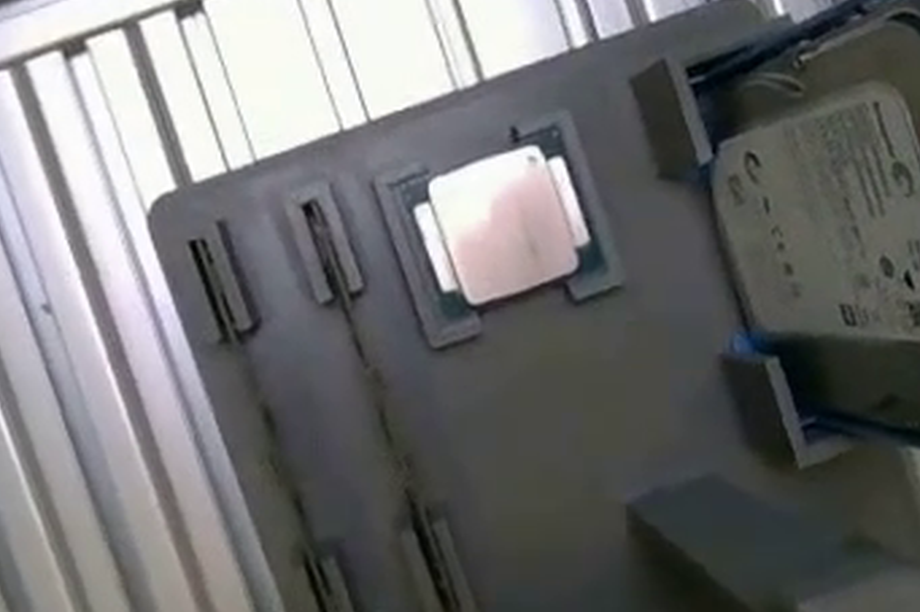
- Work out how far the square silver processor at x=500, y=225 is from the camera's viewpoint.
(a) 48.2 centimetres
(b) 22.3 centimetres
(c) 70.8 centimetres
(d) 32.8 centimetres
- (d) 32.8 centimetres
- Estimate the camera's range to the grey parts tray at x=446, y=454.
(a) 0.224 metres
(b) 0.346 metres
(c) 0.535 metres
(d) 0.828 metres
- (b) 0.346 metres
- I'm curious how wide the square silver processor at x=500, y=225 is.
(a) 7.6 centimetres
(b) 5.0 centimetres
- (b) 5.0 centimetres
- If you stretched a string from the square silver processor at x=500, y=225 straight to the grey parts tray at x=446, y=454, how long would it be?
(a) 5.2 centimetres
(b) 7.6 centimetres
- (b) 7.6 centimetres
